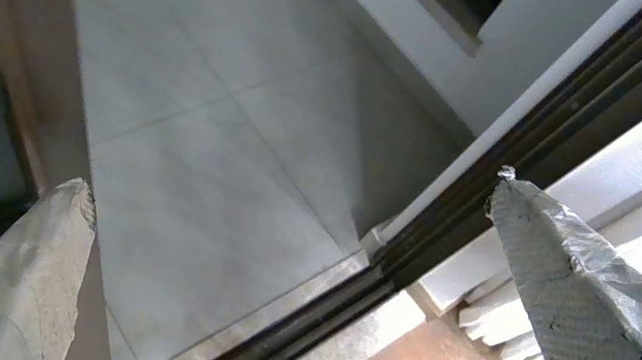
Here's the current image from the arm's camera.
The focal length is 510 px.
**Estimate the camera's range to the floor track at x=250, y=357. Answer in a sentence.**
Looking through the camera, the floor track at x=250, y=357 is about 113 cm away.

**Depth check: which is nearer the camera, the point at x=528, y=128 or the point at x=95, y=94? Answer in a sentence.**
Looking at the point at x=528, y=128 and the point at x=95, y=94, what sits nearer the lens is the point at x=528, y=128.

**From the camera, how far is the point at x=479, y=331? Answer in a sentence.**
From the lens, the point at x=479, y=331 is about 128 cm away.

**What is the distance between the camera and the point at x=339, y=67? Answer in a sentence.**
The distance between the camera and the point at x=339, y=67 comes out to 168 cm.

